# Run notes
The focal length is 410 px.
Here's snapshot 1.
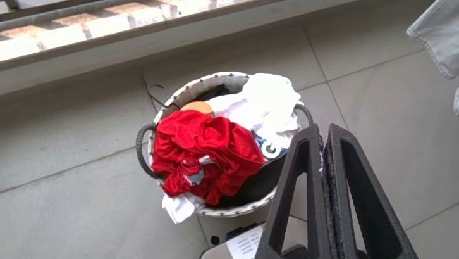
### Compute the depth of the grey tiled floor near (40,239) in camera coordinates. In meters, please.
1.28

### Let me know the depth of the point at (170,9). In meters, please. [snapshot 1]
1.20

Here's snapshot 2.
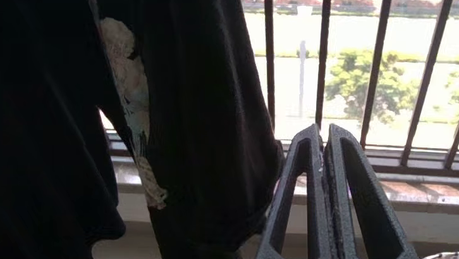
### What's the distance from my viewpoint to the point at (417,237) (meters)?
1.23

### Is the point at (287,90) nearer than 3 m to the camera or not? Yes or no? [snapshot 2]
Yes.

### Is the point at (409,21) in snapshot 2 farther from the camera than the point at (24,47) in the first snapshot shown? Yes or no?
No.

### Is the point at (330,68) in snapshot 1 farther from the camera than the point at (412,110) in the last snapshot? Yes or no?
Yes.

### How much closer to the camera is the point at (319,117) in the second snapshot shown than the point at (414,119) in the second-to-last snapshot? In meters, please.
0.42

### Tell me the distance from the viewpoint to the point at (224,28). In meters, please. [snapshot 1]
1.36

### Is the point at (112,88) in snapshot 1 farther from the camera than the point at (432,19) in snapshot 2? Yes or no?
Yes.

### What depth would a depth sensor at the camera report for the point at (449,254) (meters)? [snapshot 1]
1.43

